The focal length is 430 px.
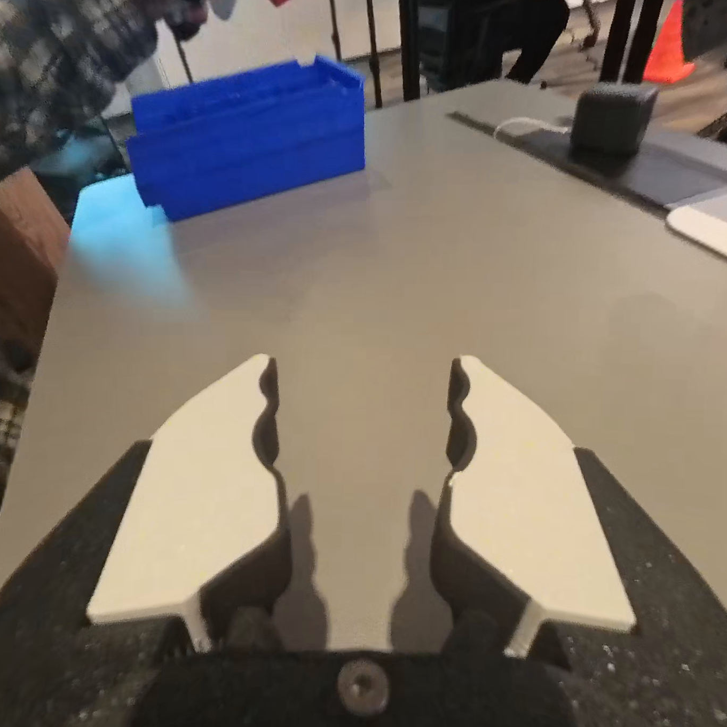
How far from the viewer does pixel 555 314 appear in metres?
0.338

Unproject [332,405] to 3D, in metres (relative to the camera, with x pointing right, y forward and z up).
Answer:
(-0.022, 0.299, -0.031)

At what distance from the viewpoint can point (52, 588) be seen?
0.199ft

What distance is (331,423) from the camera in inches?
11.34

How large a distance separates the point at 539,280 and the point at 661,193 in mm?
200

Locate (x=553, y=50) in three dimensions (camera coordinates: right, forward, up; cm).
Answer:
(171.9, 408.1, 279.8)

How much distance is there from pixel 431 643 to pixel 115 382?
0.995 ft

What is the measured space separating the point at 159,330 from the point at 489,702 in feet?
1.336

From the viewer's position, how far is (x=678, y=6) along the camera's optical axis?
2.919 m

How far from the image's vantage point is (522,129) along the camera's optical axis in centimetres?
63.1

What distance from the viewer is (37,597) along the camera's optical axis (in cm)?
5.9

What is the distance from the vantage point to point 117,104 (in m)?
4.018

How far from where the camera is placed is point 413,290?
386mm

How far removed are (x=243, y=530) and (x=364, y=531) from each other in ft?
0.565

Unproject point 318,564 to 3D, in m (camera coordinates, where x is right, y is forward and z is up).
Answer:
(-0.023, 0.219, -0.107)

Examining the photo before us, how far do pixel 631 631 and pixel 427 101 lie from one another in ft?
2.898

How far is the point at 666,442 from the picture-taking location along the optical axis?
0.244 meters
